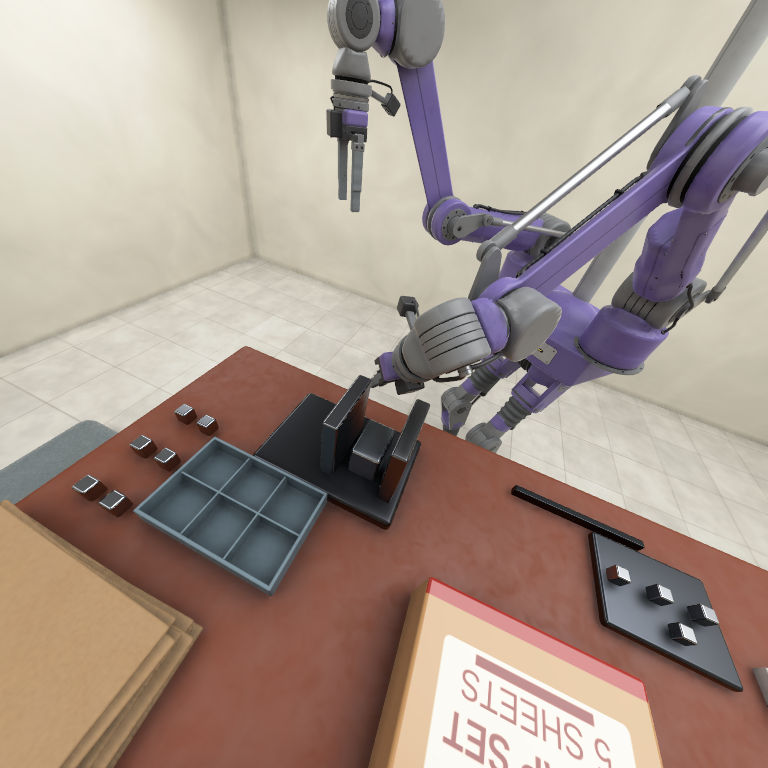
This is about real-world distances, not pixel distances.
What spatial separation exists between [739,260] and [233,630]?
95.7 cm

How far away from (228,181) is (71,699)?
9.219 ft

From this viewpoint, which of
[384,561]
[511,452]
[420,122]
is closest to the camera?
[384,561]

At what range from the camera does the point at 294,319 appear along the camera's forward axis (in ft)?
6.93

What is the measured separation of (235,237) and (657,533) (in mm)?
3026

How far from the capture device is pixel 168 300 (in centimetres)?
200.6

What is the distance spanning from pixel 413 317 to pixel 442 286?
197.0cm

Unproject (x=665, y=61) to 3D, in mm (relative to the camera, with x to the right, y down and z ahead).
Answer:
(1235, -1415, 1252)

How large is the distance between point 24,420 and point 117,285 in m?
0.95

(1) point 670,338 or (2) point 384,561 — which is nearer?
(2) point 384,561

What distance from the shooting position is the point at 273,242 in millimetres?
2550

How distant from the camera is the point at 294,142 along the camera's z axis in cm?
200.2

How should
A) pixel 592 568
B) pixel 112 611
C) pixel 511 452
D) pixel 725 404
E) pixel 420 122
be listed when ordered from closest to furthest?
pixel 112 611 → pixel 592 568 → pixel 420 122 → pixel 511 452 → pixel 725 404

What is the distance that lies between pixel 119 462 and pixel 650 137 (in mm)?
2373

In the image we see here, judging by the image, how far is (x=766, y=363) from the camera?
1746 mm

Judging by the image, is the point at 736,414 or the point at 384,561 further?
the point at 736,414

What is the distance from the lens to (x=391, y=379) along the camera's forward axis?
0.40 meters

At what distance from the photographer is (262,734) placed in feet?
0.97

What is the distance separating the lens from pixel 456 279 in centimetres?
214.2

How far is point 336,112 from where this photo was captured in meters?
0.49

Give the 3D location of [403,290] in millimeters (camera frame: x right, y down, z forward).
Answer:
(161, -772, 2355)

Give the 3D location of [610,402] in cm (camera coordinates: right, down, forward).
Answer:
(164.2, 13.4, 206.9)

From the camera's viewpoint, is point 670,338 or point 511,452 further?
point 670,338
